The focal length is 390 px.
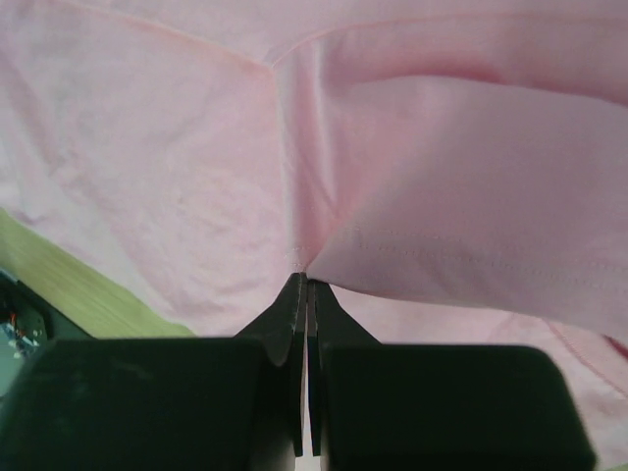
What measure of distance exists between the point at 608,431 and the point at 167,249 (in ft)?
1.022

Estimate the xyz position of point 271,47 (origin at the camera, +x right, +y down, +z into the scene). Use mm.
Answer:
(-24, -102, 207)

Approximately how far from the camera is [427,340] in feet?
0.744

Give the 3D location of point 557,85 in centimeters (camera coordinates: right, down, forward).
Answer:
(9.7, -6.0, 15.3)

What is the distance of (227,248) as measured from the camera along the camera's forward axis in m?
0.281

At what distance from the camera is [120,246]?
1.159 feet

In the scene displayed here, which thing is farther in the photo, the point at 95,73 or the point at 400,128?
the point at 95,73

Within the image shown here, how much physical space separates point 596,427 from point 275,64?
0.255 m

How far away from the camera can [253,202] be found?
25.3 cm

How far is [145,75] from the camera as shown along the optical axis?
0.854ft

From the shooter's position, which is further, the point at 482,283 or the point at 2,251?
the point at 2,251

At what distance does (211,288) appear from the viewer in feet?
1.009

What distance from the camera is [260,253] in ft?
0.876

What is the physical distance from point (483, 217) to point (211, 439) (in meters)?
0.180

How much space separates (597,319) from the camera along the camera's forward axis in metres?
0.174

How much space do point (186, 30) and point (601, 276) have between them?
0.841 ft

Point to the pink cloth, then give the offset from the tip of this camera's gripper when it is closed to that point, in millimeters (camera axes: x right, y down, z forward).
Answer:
(442, 167), offset (64, -51, 35)

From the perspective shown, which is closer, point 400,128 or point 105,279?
point 400,128
